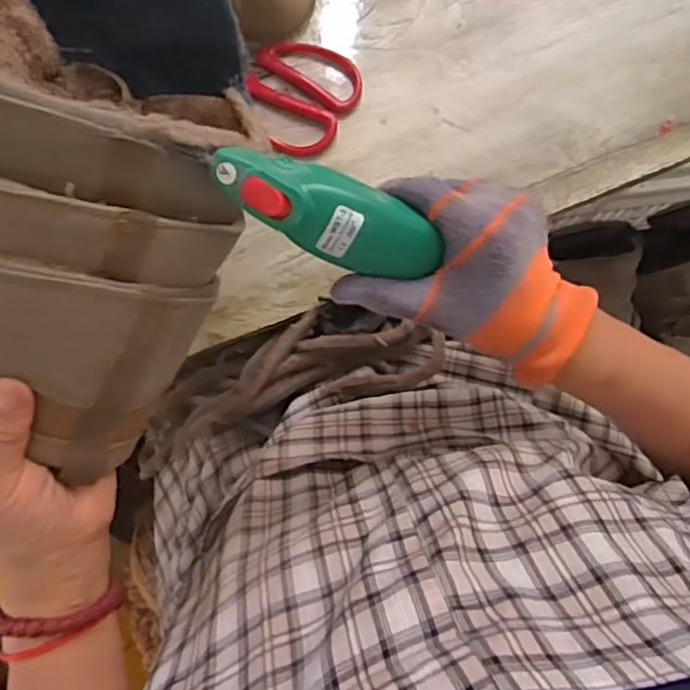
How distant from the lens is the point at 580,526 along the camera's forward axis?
11.96 inches

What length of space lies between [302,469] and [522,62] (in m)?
0.396

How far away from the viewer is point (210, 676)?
11.54 inches

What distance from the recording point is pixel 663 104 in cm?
56.0

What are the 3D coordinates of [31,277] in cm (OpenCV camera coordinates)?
(-13.3, -3.0, 28.1)

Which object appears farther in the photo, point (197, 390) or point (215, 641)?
point (197, 390)

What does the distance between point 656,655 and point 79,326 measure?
269 millimetres

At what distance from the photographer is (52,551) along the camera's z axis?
341 mm

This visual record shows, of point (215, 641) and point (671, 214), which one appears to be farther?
point (671, 214)

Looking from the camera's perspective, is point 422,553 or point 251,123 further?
point 251,123

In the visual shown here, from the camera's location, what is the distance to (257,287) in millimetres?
531

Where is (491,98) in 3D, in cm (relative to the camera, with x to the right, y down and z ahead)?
(13.0, -21.9, 56.2)

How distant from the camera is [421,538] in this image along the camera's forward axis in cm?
30.8

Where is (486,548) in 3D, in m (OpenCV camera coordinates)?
(0.063, 0.088, 0.300)

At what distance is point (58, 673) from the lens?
359 millimetres

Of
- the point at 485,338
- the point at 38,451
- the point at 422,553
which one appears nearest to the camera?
the point at 422,553

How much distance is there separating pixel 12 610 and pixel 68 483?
0.068m

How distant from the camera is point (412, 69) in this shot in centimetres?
56.9

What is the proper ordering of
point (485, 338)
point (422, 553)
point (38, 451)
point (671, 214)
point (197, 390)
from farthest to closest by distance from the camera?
point (671, 214) > point (197, 390) > point (485, 338) > point (38, 451) > point (422, 553)

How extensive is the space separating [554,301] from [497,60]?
0.979 feet

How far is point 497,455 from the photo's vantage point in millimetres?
360

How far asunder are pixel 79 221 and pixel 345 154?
0.307 meters

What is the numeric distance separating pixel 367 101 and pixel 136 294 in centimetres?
33.3
